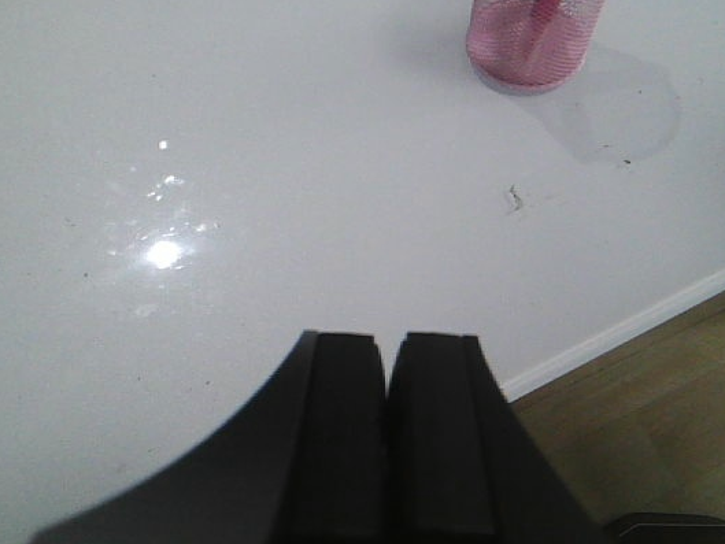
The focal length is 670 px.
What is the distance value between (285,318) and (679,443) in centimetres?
84.2

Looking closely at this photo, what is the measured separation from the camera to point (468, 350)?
4.23 inches

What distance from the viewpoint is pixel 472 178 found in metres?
0.40

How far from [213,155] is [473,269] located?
175mm

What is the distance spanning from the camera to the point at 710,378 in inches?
40.62

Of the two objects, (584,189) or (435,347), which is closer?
(435,347)

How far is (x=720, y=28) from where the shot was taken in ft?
1.41

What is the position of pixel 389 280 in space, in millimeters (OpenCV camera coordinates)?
(15, 5, 372)

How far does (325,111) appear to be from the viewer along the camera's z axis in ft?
1.39

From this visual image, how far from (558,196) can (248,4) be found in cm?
25.7

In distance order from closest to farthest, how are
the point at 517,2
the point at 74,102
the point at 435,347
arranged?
the point at 435,347
the point at 517,2
the point at 74,102

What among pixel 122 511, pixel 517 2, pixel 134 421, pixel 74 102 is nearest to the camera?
pixel 122 511

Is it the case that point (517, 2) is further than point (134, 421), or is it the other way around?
point (517, 2)

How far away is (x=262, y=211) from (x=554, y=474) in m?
0.33

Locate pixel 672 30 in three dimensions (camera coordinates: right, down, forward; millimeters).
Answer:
(206, -160, 433)

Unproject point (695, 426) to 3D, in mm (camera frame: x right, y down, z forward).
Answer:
(496, 230, 1006)

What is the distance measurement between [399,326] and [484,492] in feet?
0.93

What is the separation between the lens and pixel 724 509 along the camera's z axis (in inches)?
37.68

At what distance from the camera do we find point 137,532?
67 mm

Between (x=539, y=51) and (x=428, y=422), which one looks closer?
(x=428, y=422)

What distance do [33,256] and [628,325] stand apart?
0.33 m

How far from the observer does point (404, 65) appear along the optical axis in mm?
437

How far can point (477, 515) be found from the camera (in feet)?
0.24
